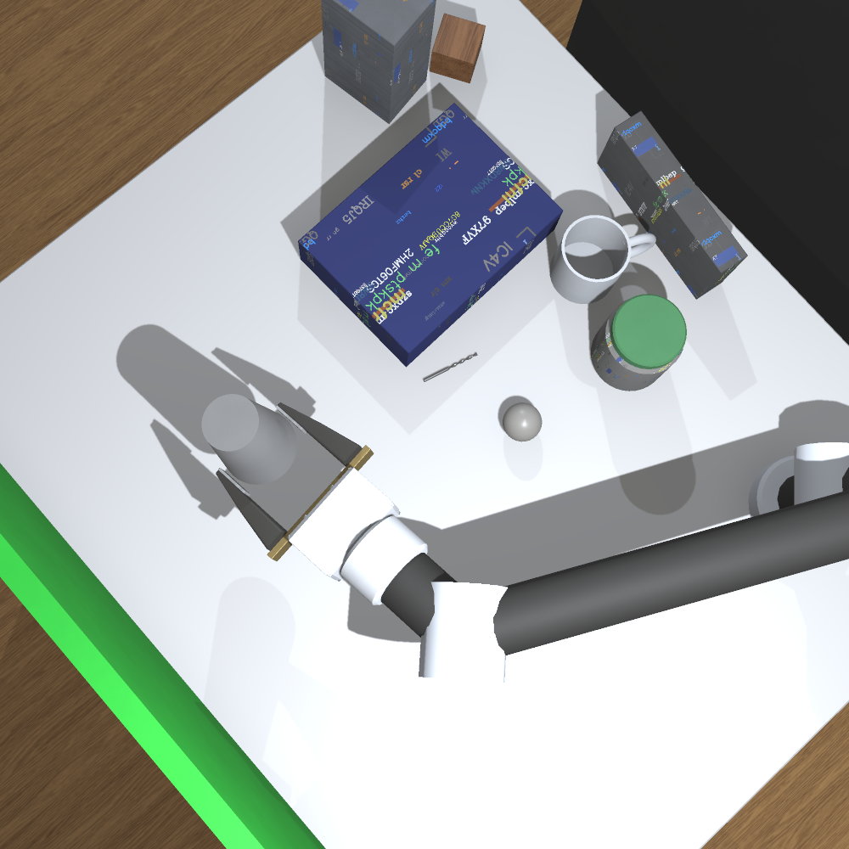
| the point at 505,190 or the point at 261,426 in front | The point at 261,426 |
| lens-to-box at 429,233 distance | 1.24 metres |
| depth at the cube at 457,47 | 1.29 metres |
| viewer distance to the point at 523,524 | 1.25 metres |
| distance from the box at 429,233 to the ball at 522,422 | 0.21 metres |
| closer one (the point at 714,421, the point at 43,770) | The point at 714,421 |
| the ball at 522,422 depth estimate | 1.23 metres |
